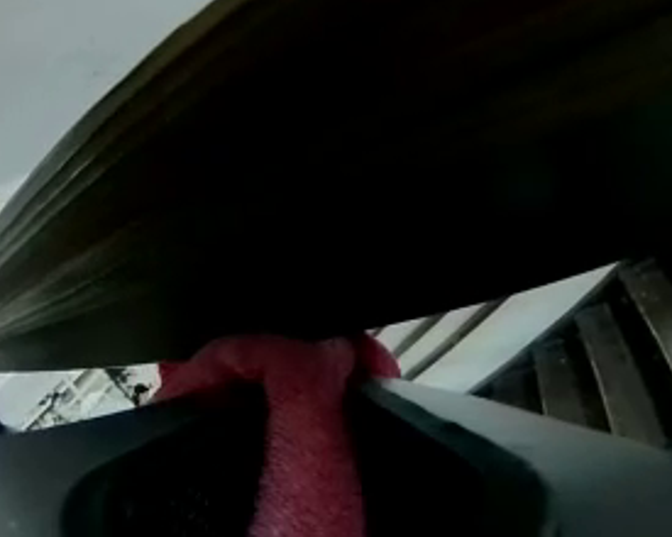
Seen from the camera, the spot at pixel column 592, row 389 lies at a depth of 1.4 metres.
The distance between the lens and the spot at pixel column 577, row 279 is 1.6 metres.
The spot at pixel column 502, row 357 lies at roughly 2.0 metres from the camera.
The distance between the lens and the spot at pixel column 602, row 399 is 1.2 metres.
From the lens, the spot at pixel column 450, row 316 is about 2.0 metres away.
